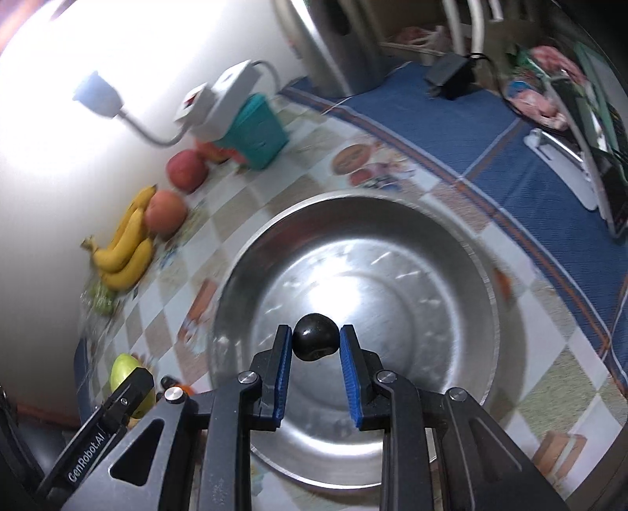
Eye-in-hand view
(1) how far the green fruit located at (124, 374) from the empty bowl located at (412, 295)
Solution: 227 mm.
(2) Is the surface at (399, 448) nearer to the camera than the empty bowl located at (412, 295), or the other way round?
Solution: The surface at (399, 448).
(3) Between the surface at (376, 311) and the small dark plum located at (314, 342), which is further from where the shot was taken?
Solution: The surface at (376, 311).
